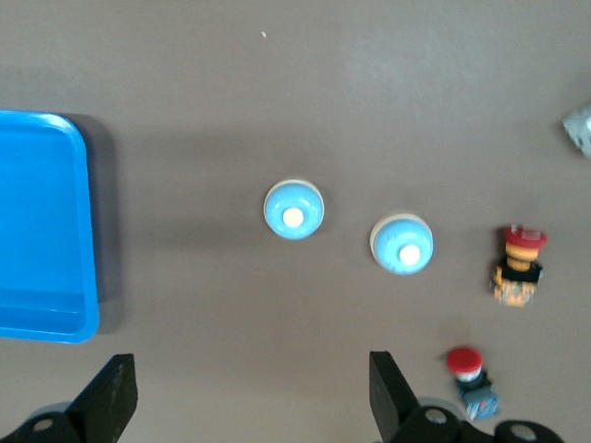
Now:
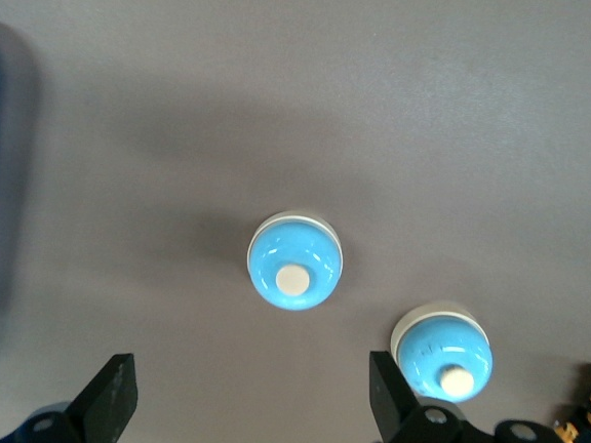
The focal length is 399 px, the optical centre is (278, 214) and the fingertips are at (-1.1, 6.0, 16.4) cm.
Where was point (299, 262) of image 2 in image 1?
[294, 206]
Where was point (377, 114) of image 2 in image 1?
[318, 107]
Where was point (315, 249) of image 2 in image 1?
[302, 197]
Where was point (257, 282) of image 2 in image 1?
[273, 227]
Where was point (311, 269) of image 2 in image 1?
[302, 209]
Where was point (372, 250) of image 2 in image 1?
[341, 190]
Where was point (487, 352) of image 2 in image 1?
[428, 234]
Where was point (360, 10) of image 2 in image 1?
[291, 50]
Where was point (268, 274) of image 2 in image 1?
[278, 220]
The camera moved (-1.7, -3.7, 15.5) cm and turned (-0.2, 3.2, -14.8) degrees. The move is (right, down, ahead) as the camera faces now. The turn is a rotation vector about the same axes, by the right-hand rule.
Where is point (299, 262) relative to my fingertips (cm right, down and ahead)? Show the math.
In image 1: (294, 206)
Lens distortion: small
Without the rotation = (294, 206) rotated by (0.2, -3.2, 14.8) degrees = (274, 206)
Shift in y = 206 - 262 = -56 px
Pixels from centre = 206 - 214 = -8 px
Depth = (focal length * move down - pixels from centre * move ahead) / shift = (399 * (-3.7) - (-8) * 15.5) / (-56) = (-1476.3 - (-124)) / (-56) = -1352.3 / (-56) = 24.1 cm
Right of the camera = (x - centre x) * depth / focal length = (299 - 278) * 24.1 / 399 = 1.3 cm
Down from the camera = (y - centre y) * depth / focal length = (262 - 214) * 24.1 / 399 = 2.9 cm
Offset = (right, down, depth) - fingertips = (1.3, 2.9, 24.1) - (-1.1, 6.0, 16.4) = (2.4, -3.1, 7.7) cm
Between the fingers? no
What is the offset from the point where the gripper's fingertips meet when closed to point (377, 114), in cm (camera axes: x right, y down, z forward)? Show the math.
In image 1: (318, 107)
Lens distortion: small
Without the rotation = (318, 107) rotated by (0.2, -3.2, 14.8) degrees = (322, 117)
Shift in x = 322 - 377 = -55 px
Pixels from centre = 322 - 278 = 44 px
Depth = (focal length * move right - pixels from centre * move ahead) / shift = (399 * (-1.7) - 44 * 15.5) / (-55) = (-678.3 - 682) / (-55) = -1360.3 / (-55) = 24.7 cm
Right of the camera = (x - centre x) * depth / focal length = (377 - 278) * 24.7 / 399 = 6.1 cm
Down from the camera = (y - centre y) * depth / focal length = (114 - 214) * 24.7 / 399 = -6.2 cm
Offset = (right, down, depth) - fingertips = (6.1, -6.2, 24.7) - (-1.1, 6.0, 16.4) = (7.2, -12.2, 8.3) cm
Between the fingers? no
